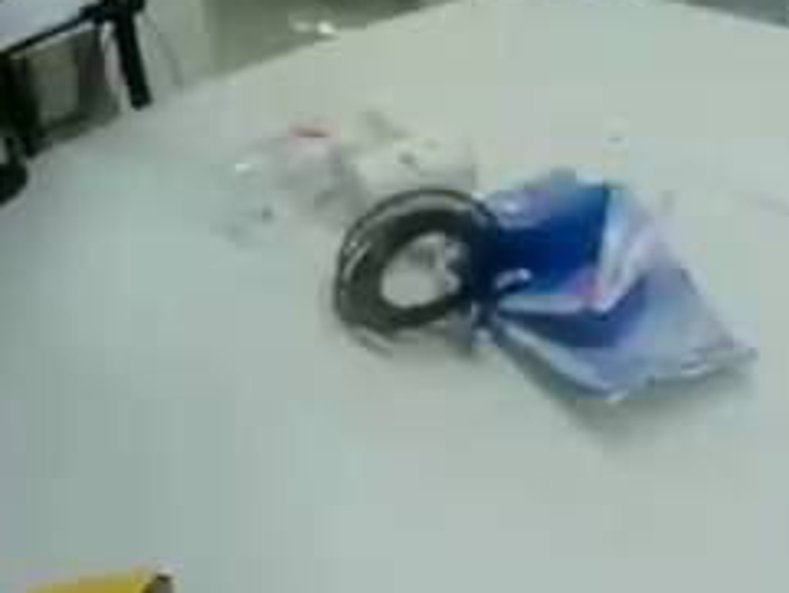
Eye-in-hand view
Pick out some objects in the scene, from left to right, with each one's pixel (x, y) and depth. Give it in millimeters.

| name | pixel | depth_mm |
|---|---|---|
| clear plastic bag | [322, 172] | 523 |
| coiled black cable | [401, 221] | 464 |
| blue plastic bag | [590, 293] | 359 |

